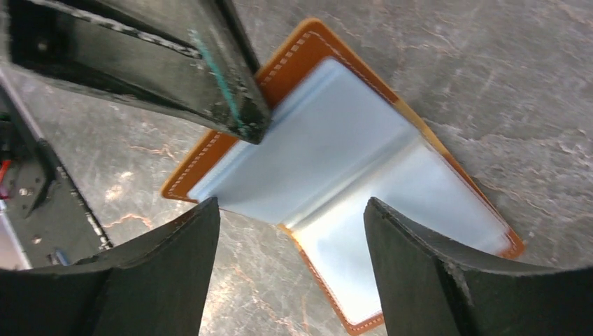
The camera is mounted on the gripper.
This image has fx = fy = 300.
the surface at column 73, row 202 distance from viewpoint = 12 inches
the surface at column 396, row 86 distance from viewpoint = 7 inches
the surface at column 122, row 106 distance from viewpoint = 11 inches
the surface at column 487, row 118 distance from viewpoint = 6 inches
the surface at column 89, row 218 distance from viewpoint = 12 inches
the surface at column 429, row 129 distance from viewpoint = 6 inches
